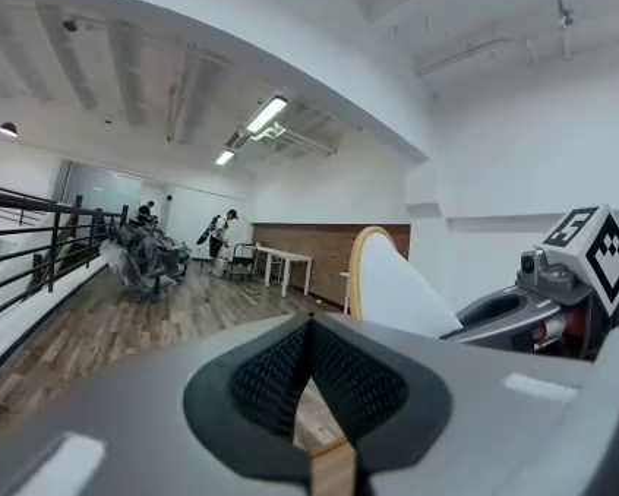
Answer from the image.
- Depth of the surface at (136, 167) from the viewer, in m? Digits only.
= 4.54
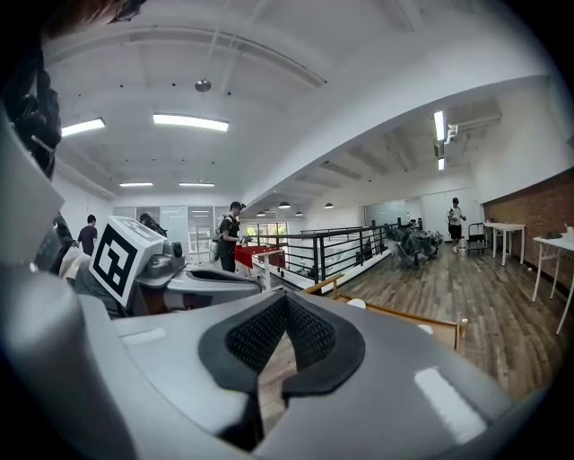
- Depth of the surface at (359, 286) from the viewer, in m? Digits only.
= 2.14
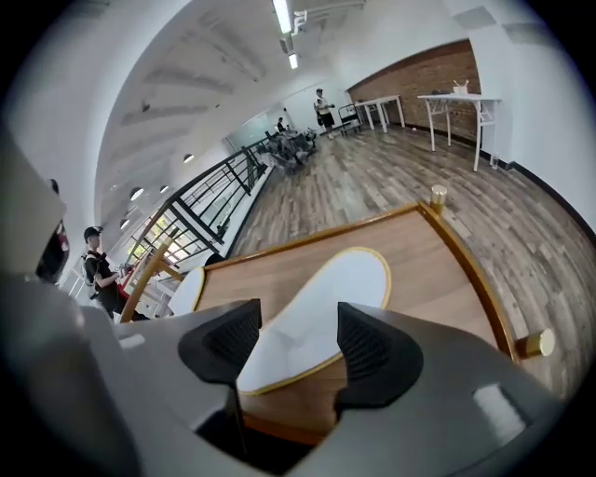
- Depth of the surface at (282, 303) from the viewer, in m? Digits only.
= 0.20
